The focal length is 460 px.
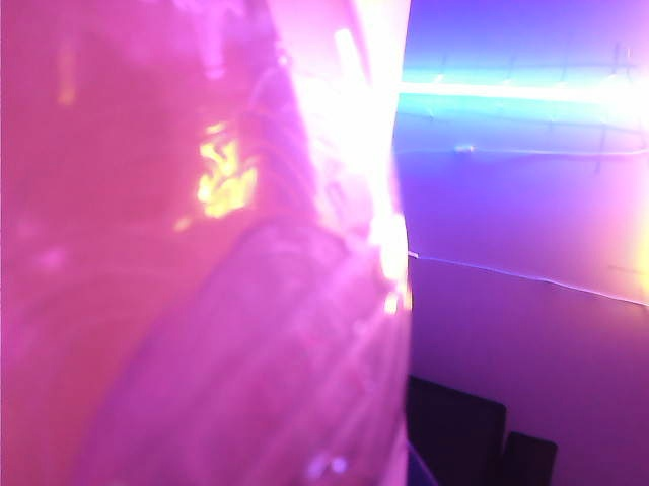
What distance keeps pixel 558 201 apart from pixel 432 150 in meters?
0.475

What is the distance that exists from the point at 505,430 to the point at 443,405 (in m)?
0.276

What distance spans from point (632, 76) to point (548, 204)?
0.471 meters

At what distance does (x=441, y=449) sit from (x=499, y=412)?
22.9cm

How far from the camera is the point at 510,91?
1624 mm

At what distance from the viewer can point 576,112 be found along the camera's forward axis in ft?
5.097

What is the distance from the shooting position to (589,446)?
5.230ft

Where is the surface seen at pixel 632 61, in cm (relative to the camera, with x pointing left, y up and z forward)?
(-96.6, 57.8, 147.6)

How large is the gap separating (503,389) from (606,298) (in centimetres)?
48.4

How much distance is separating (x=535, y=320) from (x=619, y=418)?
40.6 cm

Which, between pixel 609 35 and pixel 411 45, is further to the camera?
pixel 411 45

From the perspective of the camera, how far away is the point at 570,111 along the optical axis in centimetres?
156.0

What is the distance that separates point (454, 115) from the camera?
1705 millimetres

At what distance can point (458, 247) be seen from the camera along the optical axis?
5.695 ft

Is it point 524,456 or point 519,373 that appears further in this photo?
point 519,373

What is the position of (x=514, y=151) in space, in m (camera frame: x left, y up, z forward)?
(-0.652, 0.320, 1.638)

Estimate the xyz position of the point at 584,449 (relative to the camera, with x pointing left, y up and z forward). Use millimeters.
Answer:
(-881, -721, 1603)

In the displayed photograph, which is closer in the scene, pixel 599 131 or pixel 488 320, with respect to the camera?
pixel 599 131

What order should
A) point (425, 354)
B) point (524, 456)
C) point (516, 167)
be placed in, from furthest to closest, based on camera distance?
point (425, 354) → point (516, 167) → point (524, 456)

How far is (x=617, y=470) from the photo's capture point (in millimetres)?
1552

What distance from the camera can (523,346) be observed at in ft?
5.494

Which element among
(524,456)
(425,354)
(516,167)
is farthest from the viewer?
(425,354)

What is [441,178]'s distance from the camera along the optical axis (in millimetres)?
1741
